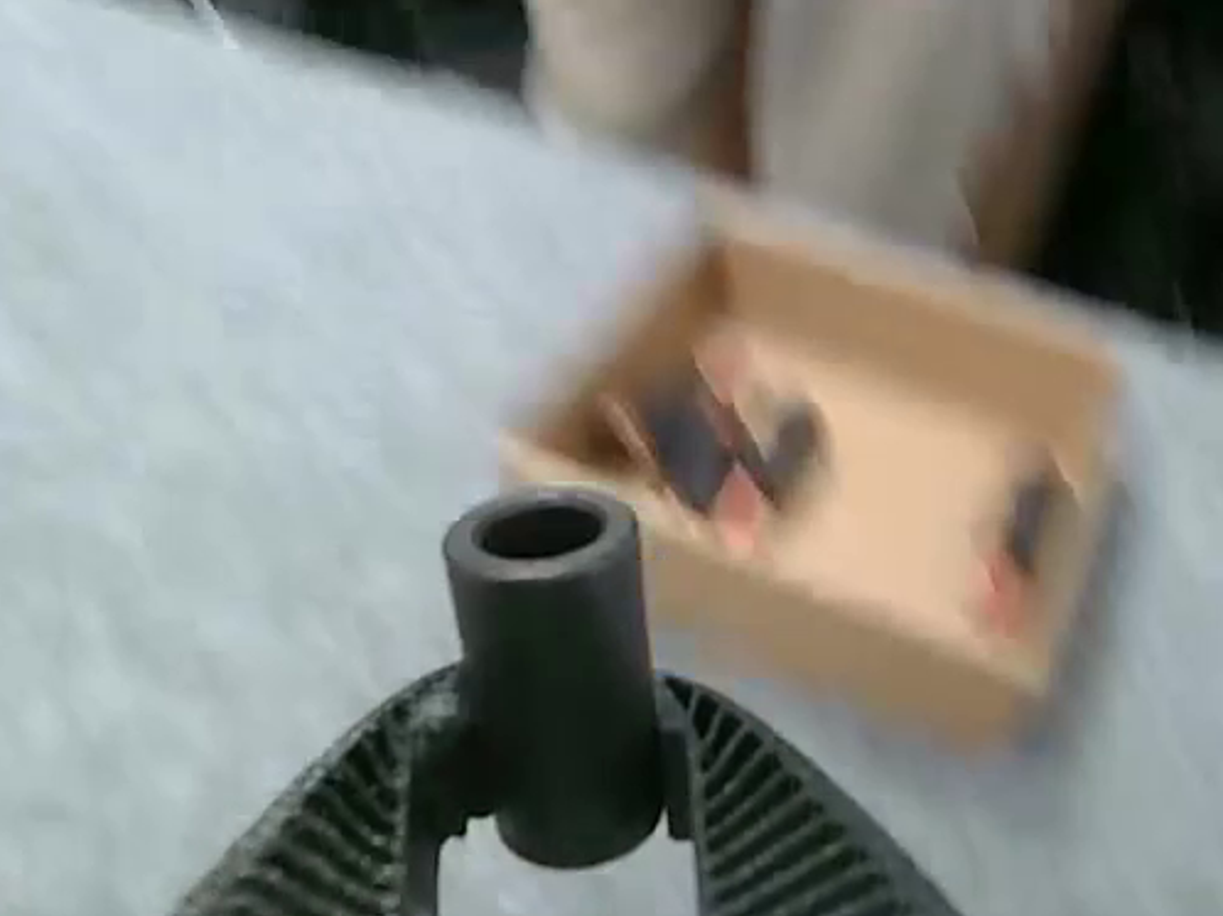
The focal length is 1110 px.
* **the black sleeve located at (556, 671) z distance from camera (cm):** 11.6
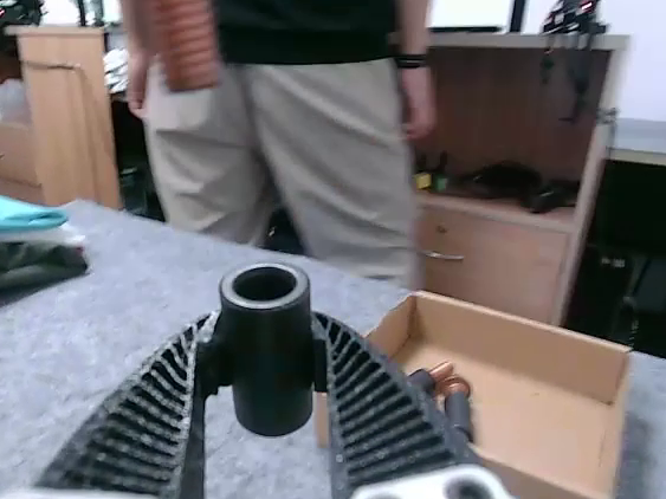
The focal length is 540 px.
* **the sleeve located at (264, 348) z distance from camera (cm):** 11.6
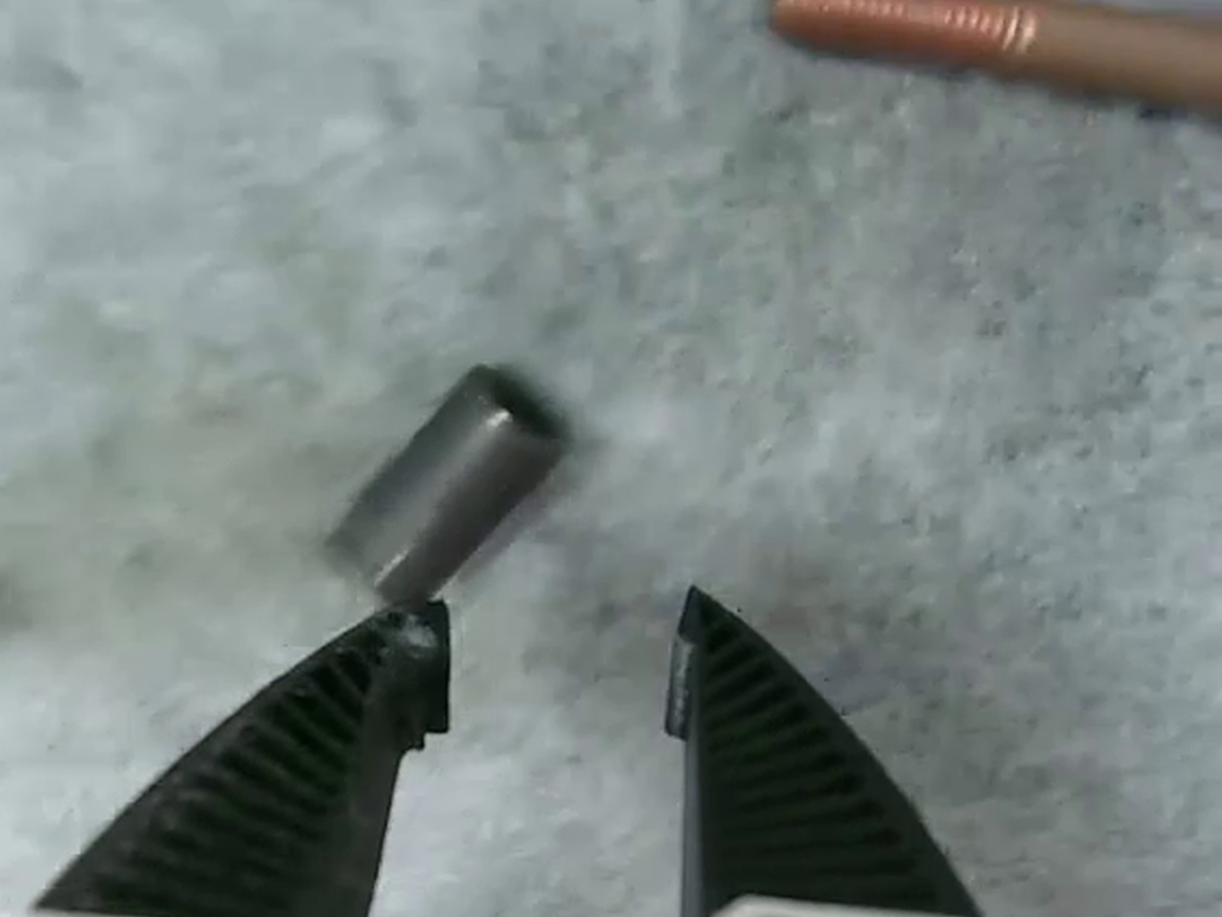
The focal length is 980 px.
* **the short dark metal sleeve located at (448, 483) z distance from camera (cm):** 14.9
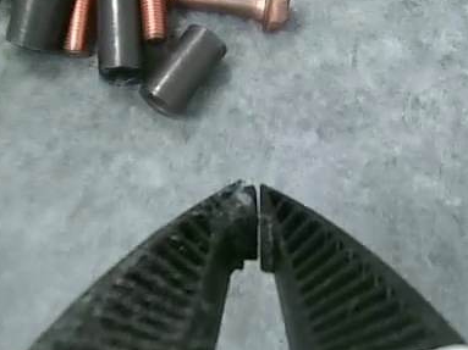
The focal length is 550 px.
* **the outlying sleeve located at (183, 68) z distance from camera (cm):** 20.3
